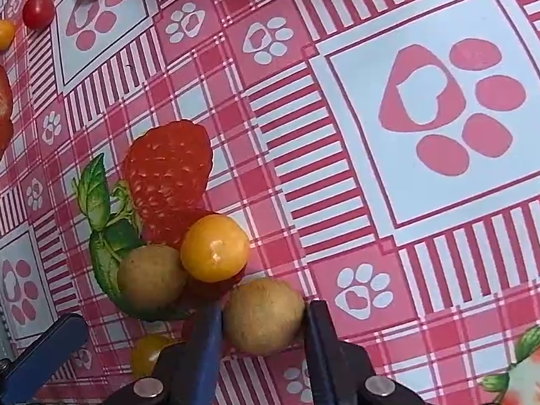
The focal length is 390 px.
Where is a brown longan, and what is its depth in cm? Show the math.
Pixel: (264, 314)
Edge pixels: (254, 355), (270, 277)
Span in the image = √((270 - 254)² + (355 - 277)²) = 80 px
Actual span ≈ 2.5 cm
Depth = focal length × actual span / span in the image = 390 × 2.5 / 80 = 12.2 cm
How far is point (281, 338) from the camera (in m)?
0.114
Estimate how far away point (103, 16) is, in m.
0.167
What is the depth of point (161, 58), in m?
0.152
